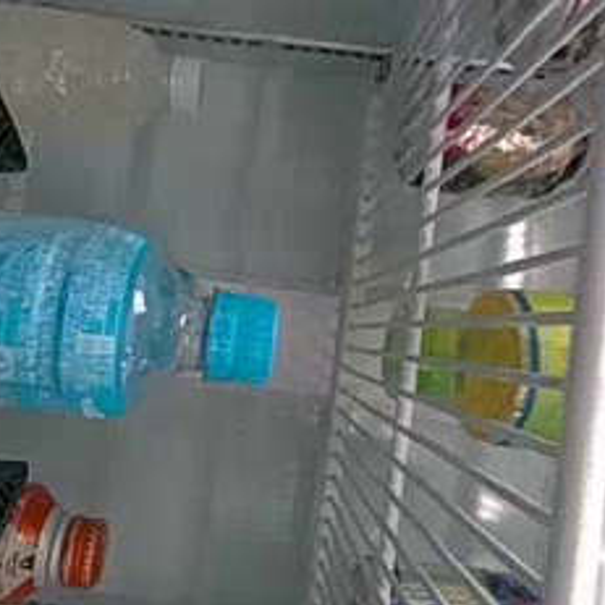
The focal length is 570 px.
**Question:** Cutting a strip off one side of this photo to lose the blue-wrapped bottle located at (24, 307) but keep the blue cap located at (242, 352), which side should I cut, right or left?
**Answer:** Left

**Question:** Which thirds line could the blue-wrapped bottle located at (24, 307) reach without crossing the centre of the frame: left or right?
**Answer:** Left

